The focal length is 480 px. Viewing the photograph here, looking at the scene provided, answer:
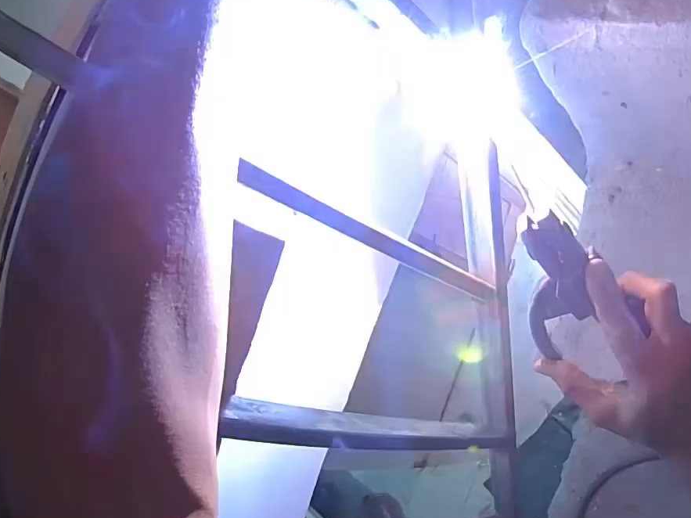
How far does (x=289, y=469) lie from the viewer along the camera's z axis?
603mm

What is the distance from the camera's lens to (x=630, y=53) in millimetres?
291

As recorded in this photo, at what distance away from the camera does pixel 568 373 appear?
319mm

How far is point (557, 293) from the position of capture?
285 mm

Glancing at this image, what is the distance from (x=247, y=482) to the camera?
597 millimetres

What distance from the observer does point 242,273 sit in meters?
0.286

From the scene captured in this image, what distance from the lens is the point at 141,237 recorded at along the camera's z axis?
5.16 inches

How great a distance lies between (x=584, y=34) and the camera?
0.304 metres

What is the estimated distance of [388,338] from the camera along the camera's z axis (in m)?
0.599
